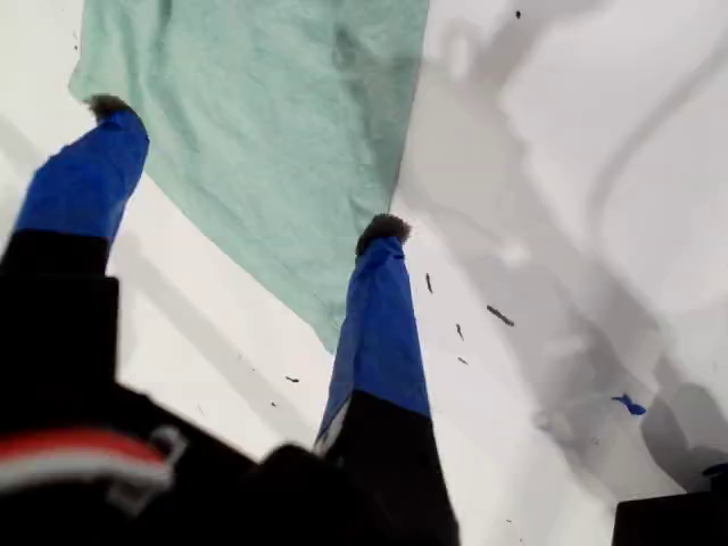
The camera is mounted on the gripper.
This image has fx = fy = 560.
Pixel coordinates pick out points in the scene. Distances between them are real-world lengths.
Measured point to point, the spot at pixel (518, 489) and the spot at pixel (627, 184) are 0.183m apart.
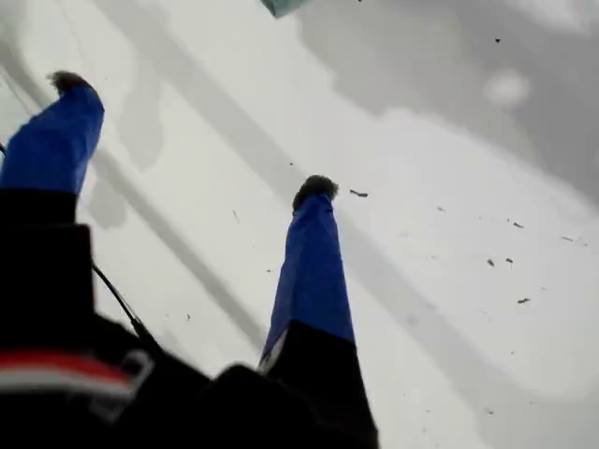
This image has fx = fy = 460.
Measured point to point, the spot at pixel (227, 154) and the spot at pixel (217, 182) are 0.027m apart.
